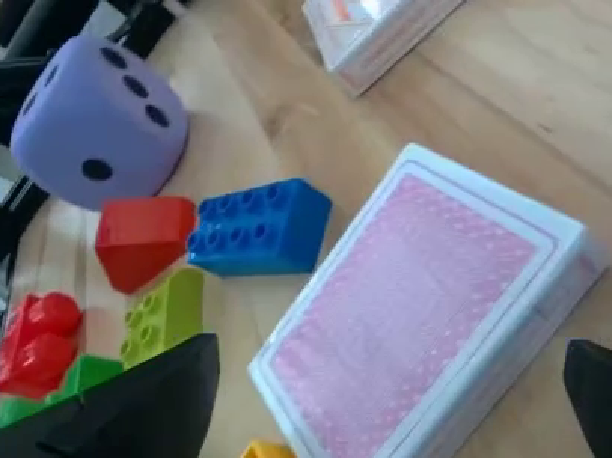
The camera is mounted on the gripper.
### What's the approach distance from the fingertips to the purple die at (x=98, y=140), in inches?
About 8 in.

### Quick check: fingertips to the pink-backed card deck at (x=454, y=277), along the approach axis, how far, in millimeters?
The pink-backed card deck at (x=454, y=277) is 16 mm ahead.

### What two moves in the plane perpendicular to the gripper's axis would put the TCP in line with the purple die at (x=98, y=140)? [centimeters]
Aligning the claw with the purple die at (x=98, y=140) in the end effector's frame takes 16 cm to the left and 3 cm up.

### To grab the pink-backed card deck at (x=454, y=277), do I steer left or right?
My answer: right.

